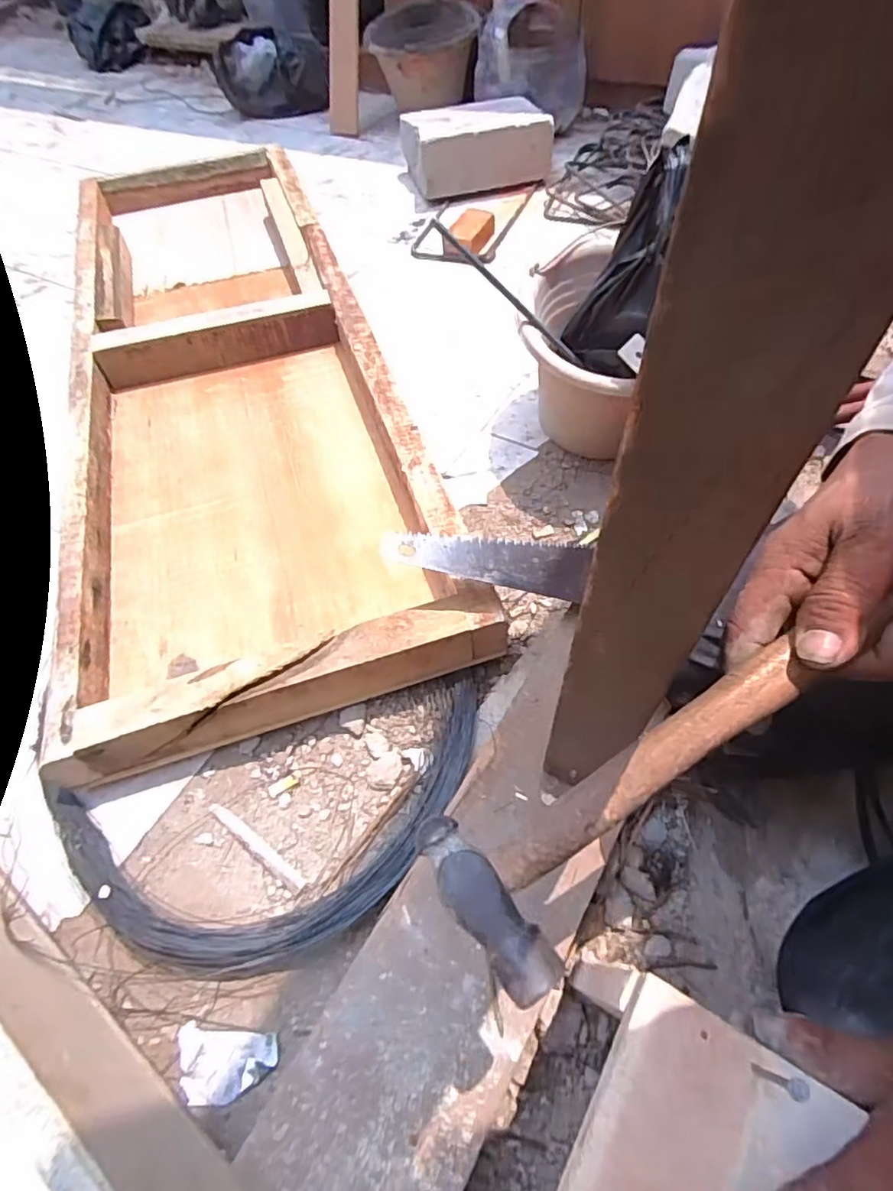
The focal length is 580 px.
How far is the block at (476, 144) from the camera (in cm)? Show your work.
Opposite edges: (402, 156), (554, 132)
Physical size ≈ 31.0 cm
Apparent size = √((554 - 402)² + (156 - 132)²) = 154 px
Distance from the camera = focal length × physical size / apparent size = 580 × 31.0 / 154 = 116.8 cm
